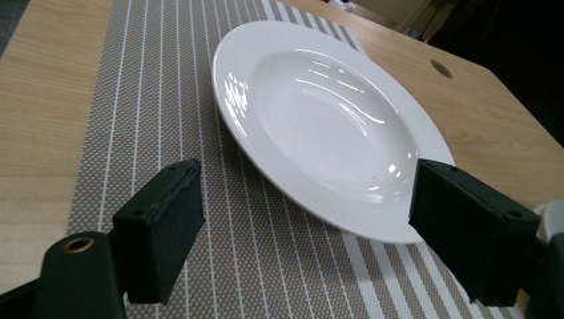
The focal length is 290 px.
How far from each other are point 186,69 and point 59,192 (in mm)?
125

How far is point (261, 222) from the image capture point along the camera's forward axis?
0.17 metres

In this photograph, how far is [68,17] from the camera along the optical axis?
0.656 ft

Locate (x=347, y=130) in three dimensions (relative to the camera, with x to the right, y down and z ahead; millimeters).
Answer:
(60, -26, 264)

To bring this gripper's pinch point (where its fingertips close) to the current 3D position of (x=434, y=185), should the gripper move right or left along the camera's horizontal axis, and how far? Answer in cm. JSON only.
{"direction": "right", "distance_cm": 3.7}

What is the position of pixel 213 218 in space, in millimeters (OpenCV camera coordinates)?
(-38, 32, 159)

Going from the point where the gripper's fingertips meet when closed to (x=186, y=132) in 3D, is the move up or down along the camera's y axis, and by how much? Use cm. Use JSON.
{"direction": "up", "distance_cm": 2.5}

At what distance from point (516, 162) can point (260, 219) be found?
1.371 ft

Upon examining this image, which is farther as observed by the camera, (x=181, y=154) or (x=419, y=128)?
(x=419, y=128)

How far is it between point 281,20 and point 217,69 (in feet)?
0.66

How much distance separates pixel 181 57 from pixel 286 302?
191 millimetres

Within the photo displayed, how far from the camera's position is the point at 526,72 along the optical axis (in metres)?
1.22

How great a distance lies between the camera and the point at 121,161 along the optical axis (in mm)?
156

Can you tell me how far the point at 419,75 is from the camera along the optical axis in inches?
17.51

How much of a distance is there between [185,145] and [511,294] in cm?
16.5

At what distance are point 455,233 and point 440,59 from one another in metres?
0.57

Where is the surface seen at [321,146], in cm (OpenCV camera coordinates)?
(3.2, -1.0, 23.5)

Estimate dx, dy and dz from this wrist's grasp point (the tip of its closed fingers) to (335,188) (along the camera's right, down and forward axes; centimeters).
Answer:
(2.9, 1.3, 9.7)

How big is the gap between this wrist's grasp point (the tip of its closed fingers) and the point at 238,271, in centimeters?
6.9

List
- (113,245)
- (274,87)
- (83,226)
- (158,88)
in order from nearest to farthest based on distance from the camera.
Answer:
(113,245) < (83,226) < (158,88) < (274,87)

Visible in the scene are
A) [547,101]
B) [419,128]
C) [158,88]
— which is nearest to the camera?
[158,88]

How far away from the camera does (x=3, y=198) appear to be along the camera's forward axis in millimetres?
123

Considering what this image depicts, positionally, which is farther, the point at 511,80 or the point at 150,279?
the point at 511,80

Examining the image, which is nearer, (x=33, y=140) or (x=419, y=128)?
(x=33, y=140)

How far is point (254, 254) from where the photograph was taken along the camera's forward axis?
15.7 cm

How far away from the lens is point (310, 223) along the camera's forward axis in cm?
18.6

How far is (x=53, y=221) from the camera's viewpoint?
0.13 meters
